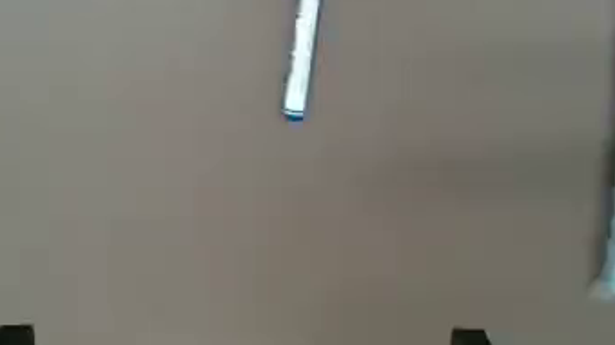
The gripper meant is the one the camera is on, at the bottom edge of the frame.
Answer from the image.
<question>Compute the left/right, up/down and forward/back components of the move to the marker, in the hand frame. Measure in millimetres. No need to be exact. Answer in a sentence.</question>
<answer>For the jaws to reach the marker, they need to travel 14 millimetres right, 56 millimetres up and 412 millimetres forward.</answer>
